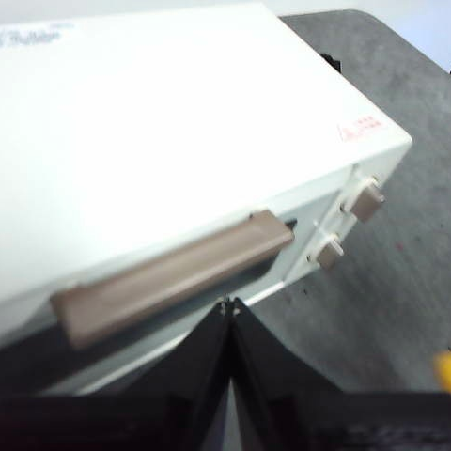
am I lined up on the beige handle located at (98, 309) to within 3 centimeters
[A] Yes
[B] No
B
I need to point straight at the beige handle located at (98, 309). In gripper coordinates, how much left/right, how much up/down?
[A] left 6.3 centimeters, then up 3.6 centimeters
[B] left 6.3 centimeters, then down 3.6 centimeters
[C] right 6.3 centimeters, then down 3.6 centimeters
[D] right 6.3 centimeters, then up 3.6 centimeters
B
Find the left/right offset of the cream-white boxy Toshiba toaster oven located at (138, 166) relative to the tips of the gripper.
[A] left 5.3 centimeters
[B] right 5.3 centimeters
A
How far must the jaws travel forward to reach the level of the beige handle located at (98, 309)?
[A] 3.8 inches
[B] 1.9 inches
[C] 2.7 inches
C
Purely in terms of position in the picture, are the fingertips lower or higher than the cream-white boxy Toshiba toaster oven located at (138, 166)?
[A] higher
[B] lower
B
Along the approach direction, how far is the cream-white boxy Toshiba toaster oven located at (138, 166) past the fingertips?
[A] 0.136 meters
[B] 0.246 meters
A
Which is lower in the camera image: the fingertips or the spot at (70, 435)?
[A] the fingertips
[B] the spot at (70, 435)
B
